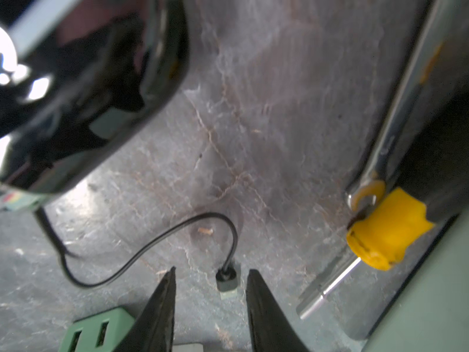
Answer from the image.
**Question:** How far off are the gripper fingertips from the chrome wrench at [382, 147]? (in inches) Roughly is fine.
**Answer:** ~4 in.

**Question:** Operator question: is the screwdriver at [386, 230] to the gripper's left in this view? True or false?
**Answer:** False.

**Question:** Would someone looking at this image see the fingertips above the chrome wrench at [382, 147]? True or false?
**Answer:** False.

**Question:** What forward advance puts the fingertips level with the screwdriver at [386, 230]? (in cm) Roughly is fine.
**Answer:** ~2 cm.

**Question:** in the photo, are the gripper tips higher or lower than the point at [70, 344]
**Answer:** Higher.

